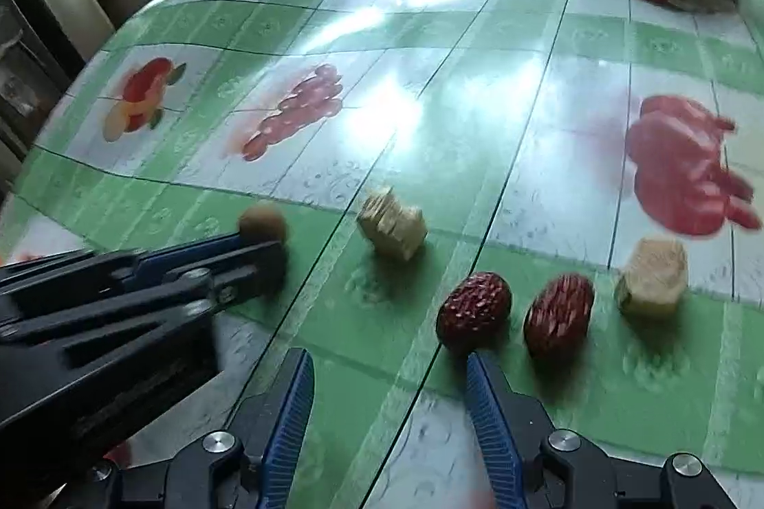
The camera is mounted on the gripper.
Looking at the picture, what's the actual width of the brown round fruit seen at (472, 312) in centimeters?

About 2 centimetres.

the depth at the brown round fruit seen at (472, 312) in centimeters?

About 12 centimetres.

Measure the brown round fruit seen at (472, 312) for me, longest side. Give it in centimeters.

About 3 centimetres.

